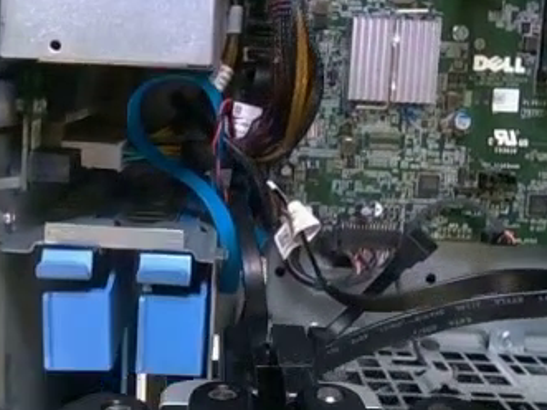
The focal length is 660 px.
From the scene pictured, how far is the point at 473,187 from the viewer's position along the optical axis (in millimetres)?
345

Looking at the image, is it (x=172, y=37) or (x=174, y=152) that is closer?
(x=172, y=37)

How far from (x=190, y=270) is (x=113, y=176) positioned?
7.9 cm

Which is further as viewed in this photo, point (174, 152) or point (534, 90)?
point (534, 90)

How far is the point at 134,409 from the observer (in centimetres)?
11.1

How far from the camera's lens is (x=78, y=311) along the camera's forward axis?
0.203 metres

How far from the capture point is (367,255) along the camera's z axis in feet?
1.125

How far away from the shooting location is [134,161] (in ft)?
0.857

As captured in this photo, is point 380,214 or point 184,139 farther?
point 380,214

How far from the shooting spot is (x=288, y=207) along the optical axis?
0.333 metres

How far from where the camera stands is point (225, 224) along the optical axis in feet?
0.806

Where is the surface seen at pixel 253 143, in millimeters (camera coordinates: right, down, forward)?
(-9, -26, 274)

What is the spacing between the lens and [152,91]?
0.841 ft

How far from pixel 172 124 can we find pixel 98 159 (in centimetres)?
4.2

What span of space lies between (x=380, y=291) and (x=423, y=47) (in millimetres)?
124

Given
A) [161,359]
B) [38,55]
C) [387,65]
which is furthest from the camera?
[387,65]

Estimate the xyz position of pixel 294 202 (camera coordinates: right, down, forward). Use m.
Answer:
(0.010, -0.002, 0.335)

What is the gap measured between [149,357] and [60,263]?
0.041 meters

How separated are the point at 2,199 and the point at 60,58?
51 millimetres

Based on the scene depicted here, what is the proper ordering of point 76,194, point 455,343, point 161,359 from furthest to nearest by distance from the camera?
1. point 455,343
2. point 76,194
3. point 161,359

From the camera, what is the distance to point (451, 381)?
0.331 meters

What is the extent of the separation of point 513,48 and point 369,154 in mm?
88

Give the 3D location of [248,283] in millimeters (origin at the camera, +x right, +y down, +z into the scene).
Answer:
(-9, 28, 238)
